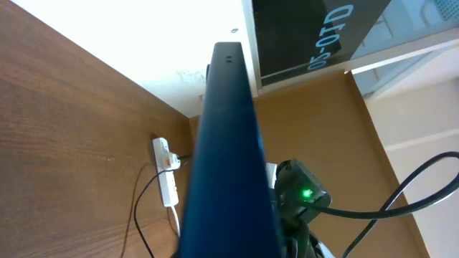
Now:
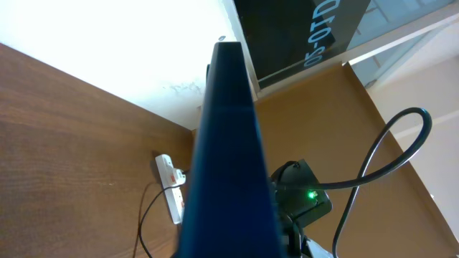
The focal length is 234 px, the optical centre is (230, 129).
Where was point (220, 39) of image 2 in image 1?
[230, 33]
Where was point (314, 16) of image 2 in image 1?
[325, 22]
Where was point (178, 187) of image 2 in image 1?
[172, 171]
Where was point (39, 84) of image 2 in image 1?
[51, 51]
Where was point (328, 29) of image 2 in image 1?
[337, 36]
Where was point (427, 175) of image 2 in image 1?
[409, 189]
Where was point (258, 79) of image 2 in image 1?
[261, 76]
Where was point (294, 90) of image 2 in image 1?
[295, 91]
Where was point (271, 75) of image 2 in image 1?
[274, 74]
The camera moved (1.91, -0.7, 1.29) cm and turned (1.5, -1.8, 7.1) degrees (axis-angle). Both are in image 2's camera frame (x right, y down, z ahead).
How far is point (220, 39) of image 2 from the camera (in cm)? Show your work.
Same point in image 1: (230, 33)
Lens distortion: small
With the camera's turn undone = (230, 33) rotated by (-1.5, 1.8, -7.1) degrees = (226, 40)
Parallax in x = 226 - 220 = 6 px, too small to triangulate
Estimated depth ≈ 58.5 cm
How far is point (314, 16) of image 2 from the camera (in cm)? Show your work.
Same point in image 1: (325, 22)
Lens distortion: small
With the camera's turn undone = (325, 22) rotated by (-1.5, 1.8, -7.1) degrees = (319, 17)
Parallax in x = 319 - 314 = 5 px, too small to triangulate
Estimated depth ≈ 72.5 cm
